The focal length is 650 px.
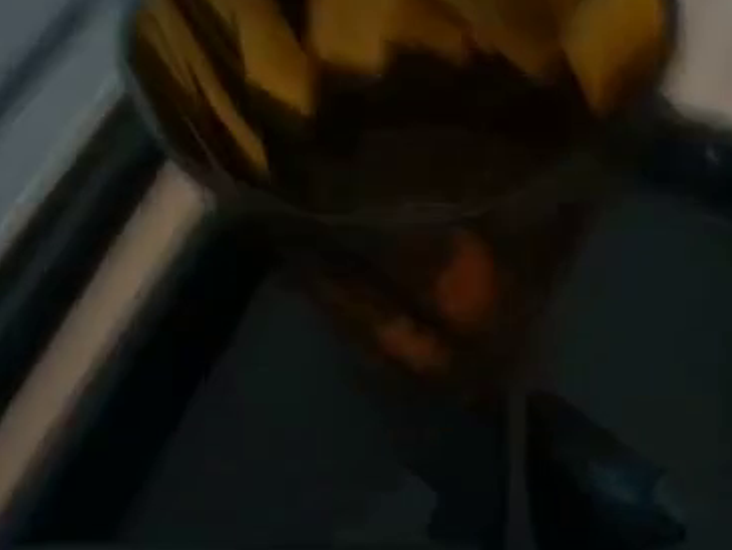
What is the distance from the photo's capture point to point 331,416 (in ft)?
0.593

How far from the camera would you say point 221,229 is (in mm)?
200

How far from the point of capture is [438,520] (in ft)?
0.203

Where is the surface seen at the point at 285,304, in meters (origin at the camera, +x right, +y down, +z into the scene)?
(-0.023, 0.009, 0.198)

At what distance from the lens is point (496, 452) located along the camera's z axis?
78 millimetres

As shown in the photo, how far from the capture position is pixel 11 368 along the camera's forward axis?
0.639 ft

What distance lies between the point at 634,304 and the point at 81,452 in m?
0.151

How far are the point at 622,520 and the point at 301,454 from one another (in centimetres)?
12.7

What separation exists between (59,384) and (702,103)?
8.44 inches

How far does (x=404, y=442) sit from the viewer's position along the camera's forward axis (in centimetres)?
17.5

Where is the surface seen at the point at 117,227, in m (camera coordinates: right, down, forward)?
(-0.077, -0.014, 0.219)

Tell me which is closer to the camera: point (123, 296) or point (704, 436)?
point (704, 436)

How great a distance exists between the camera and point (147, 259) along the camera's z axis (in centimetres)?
20.4

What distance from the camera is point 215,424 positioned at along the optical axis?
7.25 inches

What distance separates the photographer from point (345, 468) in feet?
0.570

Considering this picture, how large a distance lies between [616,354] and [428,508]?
12.5 centimetres

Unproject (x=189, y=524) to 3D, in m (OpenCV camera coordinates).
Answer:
(-0.045, 0.065, 0.172)

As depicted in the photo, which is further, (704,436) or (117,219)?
(117,219)

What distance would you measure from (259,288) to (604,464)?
5.64 inches

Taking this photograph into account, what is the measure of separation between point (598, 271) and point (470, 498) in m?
0.135
